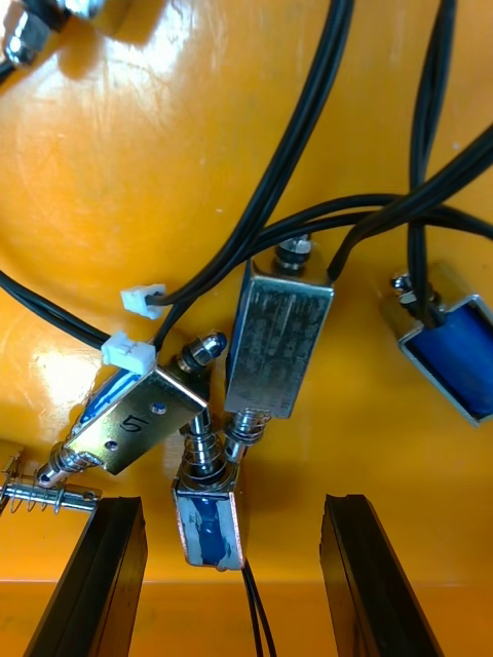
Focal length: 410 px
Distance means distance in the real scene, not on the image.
Straight-line distance, pixel column 393, row 591 to pixel column 69, row 323: 7.8 centimeters.
Measured from the camera, pixel column 317, row 320 is 6.6 centimeters away.
Pixel column 393, row 591 has a depth from the camera of 7.3 centimeters.
